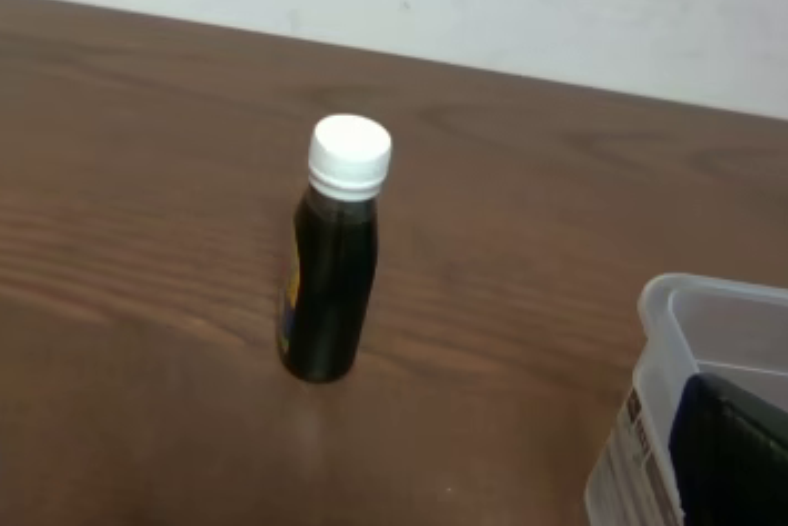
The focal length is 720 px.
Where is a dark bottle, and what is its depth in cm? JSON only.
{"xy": [349, 149], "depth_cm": 26.0}
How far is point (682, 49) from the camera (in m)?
0.590
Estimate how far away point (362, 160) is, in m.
0.259
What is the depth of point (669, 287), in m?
0.231
